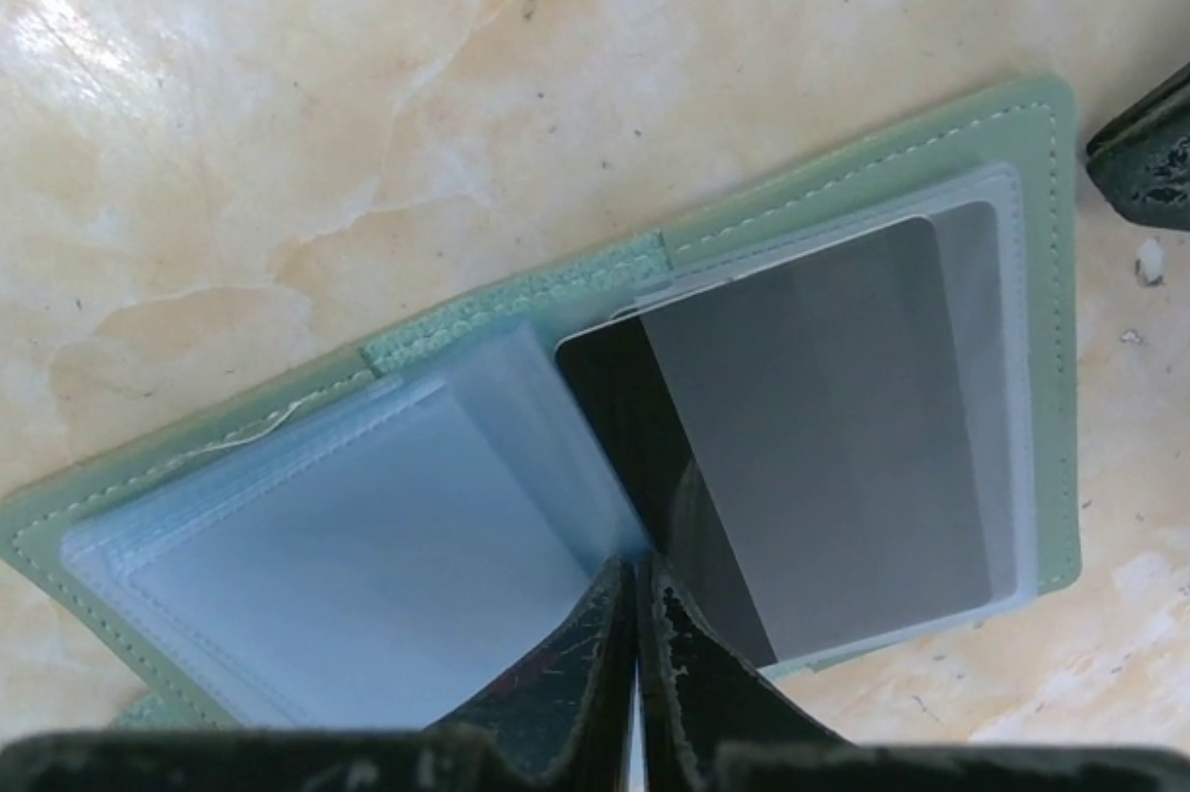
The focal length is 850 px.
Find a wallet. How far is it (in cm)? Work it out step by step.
Pixel: (332, 545)
Edges: (148, 684), (1074, 318)
Size in pixels = sqrt((1074 - 148)^2 + (684 - 318)^2) = 996 px
Physical size: about 16.9 cm
Depth = focal length * physical size / size in pixels = 850 * 16.9 / 996 = 14.4 cm
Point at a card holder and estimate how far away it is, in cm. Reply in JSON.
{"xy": [90, 525], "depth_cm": 12.0}
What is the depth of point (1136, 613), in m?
0.207
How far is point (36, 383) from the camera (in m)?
0.108
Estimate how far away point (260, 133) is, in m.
0.099
